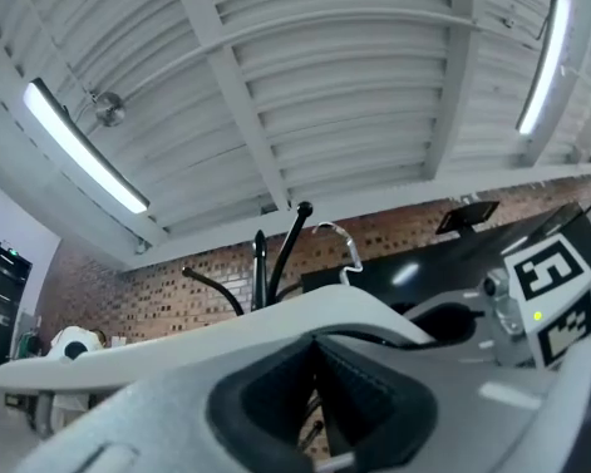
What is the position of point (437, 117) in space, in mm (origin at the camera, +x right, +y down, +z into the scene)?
(1111, -966, 1147)

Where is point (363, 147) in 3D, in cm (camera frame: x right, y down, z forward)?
(53.5, -71.9, 139.1)

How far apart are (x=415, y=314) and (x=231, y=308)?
51.67 inches

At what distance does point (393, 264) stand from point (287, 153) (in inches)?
50.02

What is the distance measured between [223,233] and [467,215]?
5.593 feet

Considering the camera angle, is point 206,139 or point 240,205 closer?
point 206,139

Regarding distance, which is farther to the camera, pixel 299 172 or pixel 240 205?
pixel 240 205

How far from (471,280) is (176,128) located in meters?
1.712

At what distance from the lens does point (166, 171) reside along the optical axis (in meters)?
1.394

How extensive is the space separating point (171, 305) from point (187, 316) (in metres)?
0.230

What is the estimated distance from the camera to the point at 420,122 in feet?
3.955

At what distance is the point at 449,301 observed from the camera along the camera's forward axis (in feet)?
0.516

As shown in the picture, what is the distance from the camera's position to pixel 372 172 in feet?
5.286

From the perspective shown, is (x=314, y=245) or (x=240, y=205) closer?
(x=314, y=245)

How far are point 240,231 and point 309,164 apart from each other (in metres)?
0.824

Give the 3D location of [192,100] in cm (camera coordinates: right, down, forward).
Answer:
(-67.0, -87.9, 100.8)

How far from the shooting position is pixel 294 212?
164.4 cm

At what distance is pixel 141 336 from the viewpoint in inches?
51.11

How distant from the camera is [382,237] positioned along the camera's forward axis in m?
1.303

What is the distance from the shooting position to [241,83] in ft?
3.023

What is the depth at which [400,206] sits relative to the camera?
1418 mm
